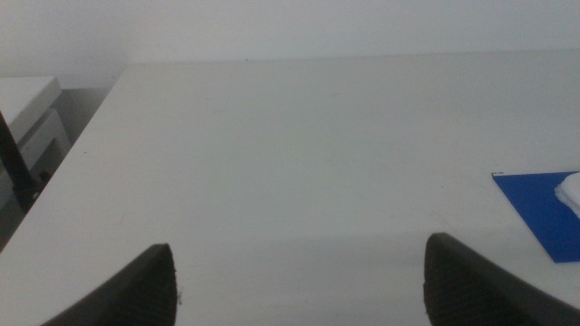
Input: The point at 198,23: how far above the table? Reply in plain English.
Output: Relative to the table, the height of the point at 198,23 is 6.0 centimeters.
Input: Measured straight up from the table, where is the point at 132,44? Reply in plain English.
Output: Relative to the table, the height of the point at 132,44 is 3.4 centimeters.
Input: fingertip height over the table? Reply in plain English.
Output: To bring its tips level with the table, the hand must descend 13.1 centimeters.
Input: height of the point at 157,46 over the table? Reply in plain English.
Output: Measured up from the table, the point at 157,46 is at 2.9 centimeters.
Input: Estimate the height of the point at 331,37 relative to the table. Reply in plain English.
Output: The point at 331,37 is 3.4 centimeters above the table.
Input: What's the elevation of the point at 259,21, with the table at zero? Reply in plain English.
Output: Relative to the table, the height of the point at 259,21 is 6.0 centimeters.
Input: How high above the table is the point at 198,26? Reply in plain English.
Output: Relative to the table, the height of the point at 198,26 is 5.7 centimeters.
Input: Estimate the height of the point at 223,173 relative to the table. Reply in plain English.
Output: The point at 223,173 is 0.0 centimeters above the table.
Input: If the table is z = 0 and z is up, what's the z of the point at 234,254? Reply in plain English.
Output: Measured up from the table, the point at 234,254 is at 0.0 centimeters.
